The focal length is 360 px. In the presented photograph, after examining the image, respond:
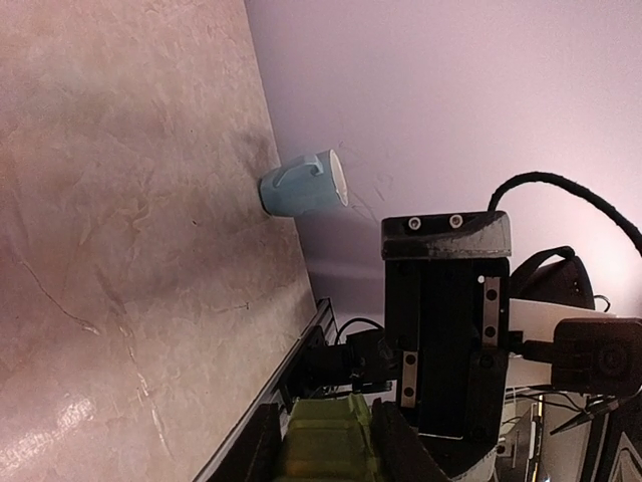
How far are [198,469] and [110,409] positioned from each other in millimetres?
105

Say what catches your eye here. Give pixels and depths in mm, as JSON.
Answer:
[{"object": "pale blue mug", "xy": [304, 184], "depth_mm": 461}]

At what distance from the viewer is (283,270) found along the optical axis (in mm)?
526

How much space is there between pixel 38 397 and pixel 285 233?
0.450 metres

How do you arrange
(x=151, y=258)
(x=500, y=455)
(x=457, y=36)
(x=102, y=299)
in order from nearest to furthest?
(x=102, y=299) → (x=151, y=258) → (x=457, y=36) → (x=500, y=455)

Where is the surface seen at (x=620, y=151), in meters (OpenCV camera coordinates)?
(0.608, -0.185, 0.527)

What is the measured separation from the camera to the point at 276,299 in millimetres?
479

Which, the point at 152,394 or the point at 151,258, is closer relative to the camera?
the point at 152,394

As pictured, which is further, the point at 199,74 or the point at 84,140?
the point at 199,74

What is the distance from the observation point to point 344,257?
0.701m

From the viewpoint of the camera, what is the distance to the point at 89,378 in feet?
0.573

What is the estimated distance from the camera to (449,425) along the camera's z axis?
0.527 ft

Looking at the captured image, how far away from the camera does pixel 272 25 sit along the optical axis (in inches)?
25.64

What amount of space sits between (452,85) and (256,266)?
0.489 metres

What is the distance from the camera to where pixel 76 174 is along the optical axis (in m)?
0.196

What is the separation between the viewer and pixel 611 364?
0.113 metres

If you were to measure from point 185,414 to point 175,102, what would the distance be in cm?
29.5

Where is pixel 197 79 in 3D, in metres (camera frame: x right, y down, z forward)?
(-0.148, -0.192, 0.373)
